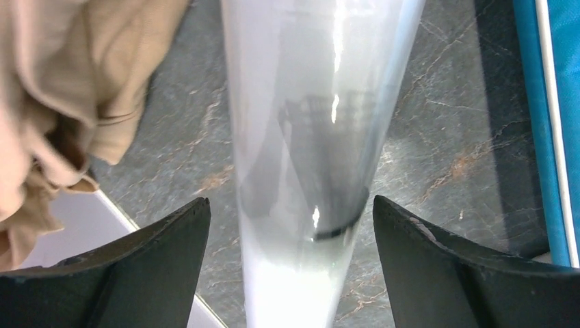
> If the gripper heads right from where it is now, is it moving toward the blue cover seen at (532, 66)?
yes
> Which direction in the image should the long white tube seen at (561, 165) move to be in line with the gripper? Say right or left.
left
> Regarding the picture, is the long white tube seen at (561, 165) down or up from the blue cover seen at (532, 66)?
down
